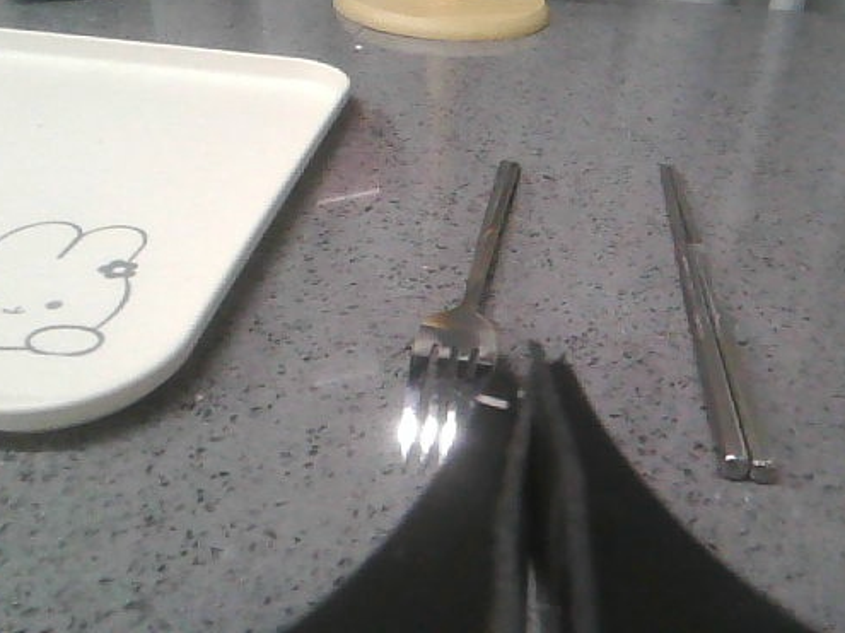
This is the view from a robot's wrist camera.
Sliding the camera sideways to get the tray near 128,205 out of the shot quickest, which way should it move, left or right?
right
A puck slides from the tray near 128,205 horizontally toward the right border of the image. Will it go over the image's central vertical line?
yes
